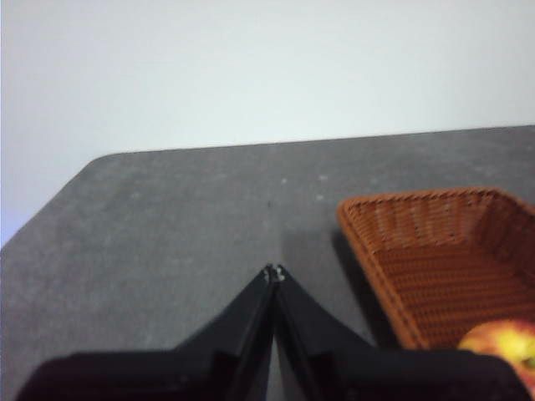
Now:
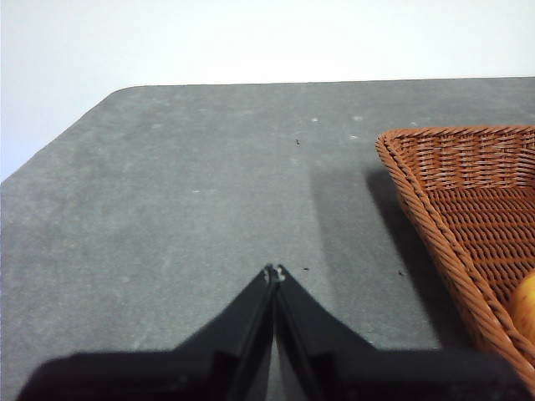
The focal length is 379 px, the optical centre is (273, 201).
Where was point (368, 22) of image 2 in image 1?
[327, 88]
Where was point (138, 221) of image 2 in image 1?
[120, 297]
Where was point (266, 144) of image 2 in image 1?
[239, 208]
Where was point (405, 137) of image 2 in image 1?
[361, 204]
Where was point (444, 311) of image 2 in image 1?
hidden
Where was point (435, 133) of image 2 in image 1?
[388, 199]
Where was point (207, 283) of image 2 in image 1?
hidden
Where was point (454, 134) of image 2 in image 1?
[404, 199]
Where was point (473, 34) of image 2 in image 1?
[422, 95]
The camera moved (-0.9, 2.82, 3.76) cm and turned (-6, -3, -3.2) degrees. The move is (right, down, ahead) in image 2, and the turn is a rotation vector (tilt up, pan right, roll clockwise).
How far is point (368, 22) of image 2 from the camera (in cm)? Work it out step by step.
In image 1: (327, 88)
Lens distortion: small
Corrected for the turn = (327, 88) rotated by (6, 3, 3.2) degrees = (358, 46)
Shift in y = 46 − 22 = 24 px
Pixels from centre = 46 − 201 = -155 px
Depth = (focal length × move down − pixels from centre × move ahead) / shift = (379 × 2.82 − (-155) × 3.76) / 24 = (1068.78 − (-582.8)) / 24 = 1651.58 / 24 = 68.8 cm
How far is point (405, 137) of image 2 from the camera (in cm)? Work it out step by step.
In image 1: (361, 204)
Lens distortion: small
Corrected for the turn = (361, 204) rotated by (6, 3, 3.2) degrees = (383, 170)
Shift in y = 170 − 137 = 33 px
Pixels from centre = 170 − 201 = -31 px
Depth = (focal length × move down − pixels from centre × move ahead) / shift = (379 × 2.82 − (-31) × 3.76) / 33 = (1068.78 − (-116.56)) / 33 = 1185.34 / 33 = 35.9 cm
